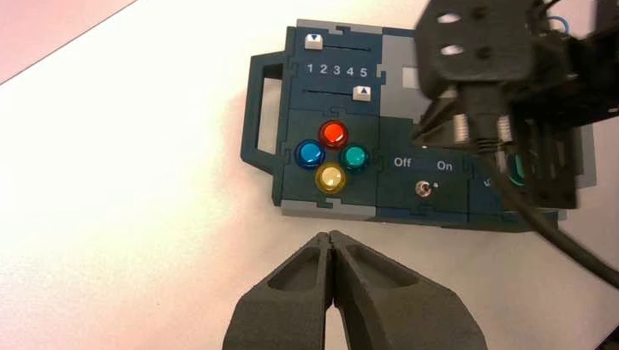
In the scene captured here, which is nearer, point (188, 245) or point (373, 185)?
point (373, 185)

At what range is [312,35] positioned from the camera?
0.41 metres

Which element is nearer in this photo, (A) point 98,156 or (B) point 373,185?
(B) point 373,185

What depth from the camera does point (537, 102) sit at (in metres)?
0.22

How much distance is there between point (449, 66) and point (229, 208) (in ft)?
1.15

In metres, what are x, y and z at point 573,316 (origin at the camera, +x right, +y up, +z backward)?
(0.335, -0.180, -0.467)

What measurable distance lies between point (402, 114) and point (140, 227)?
343 millimetres

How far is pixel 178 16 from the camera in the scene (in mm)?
510

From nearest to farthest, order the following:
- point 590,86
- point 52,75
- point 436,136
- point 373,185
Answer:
point 590,86 → point 436,136 → point 373,185 → point 52,75

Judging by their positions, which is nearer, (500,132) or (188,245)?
(500,132)

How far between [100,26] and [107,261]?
0.32 m

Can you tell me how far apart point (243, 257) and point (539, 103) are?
13.89 inches

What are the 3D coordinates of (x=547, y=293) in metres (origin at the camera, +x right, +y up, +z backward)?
(0.304, -0.152, -0.471)

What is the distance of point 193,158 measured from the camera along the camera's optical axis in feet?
1.56

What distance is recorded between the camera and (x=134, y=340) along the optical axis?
1.417ft

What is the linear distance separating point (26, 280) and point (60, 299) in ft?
0.16

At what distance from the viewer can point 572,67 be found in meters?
0.20

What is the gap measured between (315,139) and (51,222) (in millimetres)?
344

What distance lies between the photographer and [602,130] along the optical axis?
1.685ft

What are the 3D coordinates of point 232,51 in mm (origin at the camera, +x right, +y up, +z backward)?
(-105, 168, -505)

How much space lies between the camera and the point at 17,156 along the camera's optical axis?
0.46 meters

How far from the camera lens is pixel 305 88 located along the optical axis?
41.1 centimetres

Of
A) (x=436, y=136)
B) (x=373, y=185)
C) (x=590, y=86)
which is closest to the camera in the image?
(x=590, y=86)
